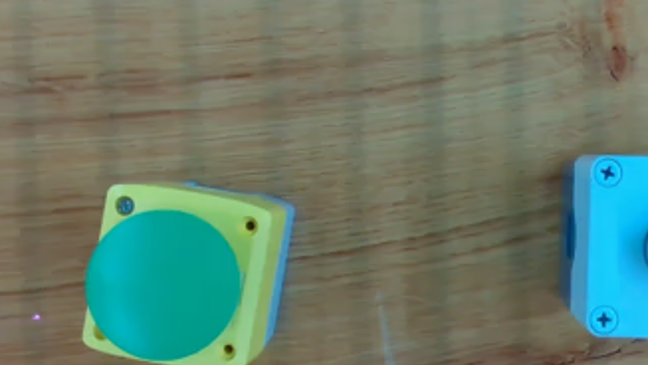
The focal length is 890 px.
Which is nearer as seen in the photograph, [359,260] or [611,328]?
[611,328]

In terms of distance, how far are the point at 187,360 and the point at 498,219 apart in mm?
163

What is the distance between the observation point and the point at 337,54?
450 mm

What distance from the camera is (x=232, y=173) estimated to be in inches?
18.01

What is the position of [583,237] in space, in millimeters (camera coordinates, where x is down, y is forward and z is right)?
(23, 369, 110)

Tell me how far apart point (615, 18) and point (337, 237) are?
0.177 m

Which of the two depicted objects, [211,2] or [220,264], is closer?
[220,264]

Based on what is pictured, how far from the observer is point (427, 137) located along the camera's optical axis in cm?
44.6

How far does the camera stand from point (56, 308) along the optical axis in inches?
18.47

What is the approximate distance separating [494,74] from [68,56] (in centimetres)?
21.2

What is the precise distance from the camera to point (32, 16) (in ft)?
1.528

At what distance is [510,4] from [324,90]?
0.103 metres

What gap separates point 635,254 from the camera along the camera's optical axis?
1.160 ft

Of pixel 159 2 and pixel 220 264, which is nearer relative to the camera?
pixel 220 264

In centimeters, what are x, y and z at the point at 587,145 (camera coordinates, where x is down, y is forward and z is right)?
(-1.8, 43.7, 13.2)

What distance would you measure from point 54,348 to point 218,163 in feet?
0.403

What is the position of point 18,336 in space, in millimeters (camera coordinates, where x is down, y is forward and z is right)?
(76, 471, -150)

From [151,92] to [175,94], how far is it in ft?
0.038

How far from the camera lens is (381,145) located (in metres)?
0.448

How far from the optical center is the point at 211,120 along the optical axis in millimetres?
458

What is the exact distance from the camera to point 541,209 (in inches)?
17.34
